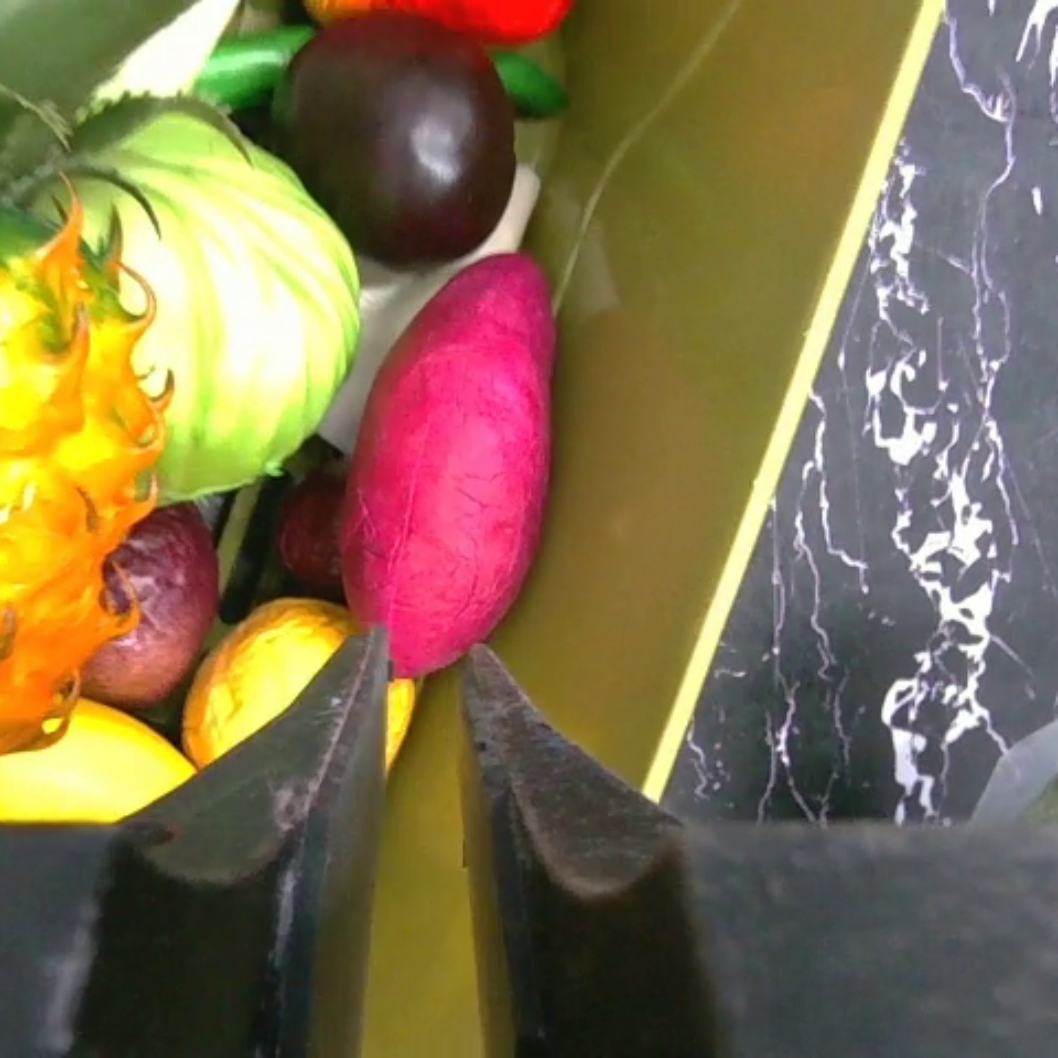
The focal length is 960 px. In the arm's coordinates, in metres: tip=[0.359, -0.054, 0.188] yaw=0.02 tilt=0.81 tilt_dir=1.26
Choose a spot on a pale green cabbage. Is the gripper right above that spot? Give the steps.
Pale green cabbage: at (250, 265)
Going straight down, the gripper lands at: (289, 558)
Gap right in the image ≈ -0.016 m
Gap up in the image ≈ 0.068 m
Image right, in the arm's axes = (cos(yaw), sin(yaw)) = (cos(0.02), sin(0.02)) = (1.000, 0.020)
Image up, in the arm's axes = (-sin(yaw), cos(yaw)) = (-0.020, 1.000)
Move = gap right * image right + gap up * image up = -0.016 * (1.000, 0.020) + 0.068 * (-0.020, 1.000) = (-0.017, 0.068) m
New position = tip + move = (0.359, -0.054) + (-0.017, 0.068) = (0.342, 0.014) m
Length of the move = sqrt((-0.017)^2 + 0.068^2) = 0.070 m
Lined up (within 0.02 m)? 0.070 >= 0.02, so no
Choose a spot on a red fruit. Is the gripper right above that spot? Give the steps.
Red fruit: at (164, 560)
Going straight down, the gripper lands at: (289, 558)
Gap right in the image ≈ -0.033 m
Gap up in the image ≈ 0.003 m
Image right, in the arm's axes = (cos(yaw), sin(yaw)) = (cos(0.02), sin(0.02)) = (1.000, 0.020)
Image up, in the arm's axes = (-sin(yaw), cos(yaw)) = (-0.020, 1.000)
Move = gap right * image right + gap up * image up = -0.033 * (1.000, 0.020) + 0.003 * (-0.020, 1.000) = (-0.033, 0.002) m
New position = tip + move = (0.359, -0.054) + (-0.033, 0.002) = (0.326, -0.052) m
Length of the move = sqrt((-0.033)^2 + 0.002^2) = 0.033 m
Lined up (within 0.02 m)? 0.033 >= 0.02, so no
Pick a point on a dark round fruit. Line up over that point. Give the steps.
Dark round fruit: at (391, 109)
Going straight down, the gripper lands at: (289, 558)
Gap right in the image ≈ 0.021 m
Gap up in the image ≈ 0.111 m
Image right, in the arm's axes = (cos(yaw), sin(yaw)) = (cos(0.02), sin(0.02)) = (1.000, 0.020)
Image up, in the arm's axes = (-sin(yaw), cos(yaw)) = (-0.020, 1.000)
Move = gap right * image right + gap up * image up = 0.021 * (1.000, 0.020) + 0.111 * (-0.020, 1.000) = (0.019, 0.111) m
New position = tip + move = (0.359, -0.054) + (0.019, 0.111) = (0.378, 0.057) m
Length of the move = sqrt(0.019^2 + 0.111^2) = 0.113 m
Lined up already (within 0.02 m)? 0.113 >= 0.02, so no
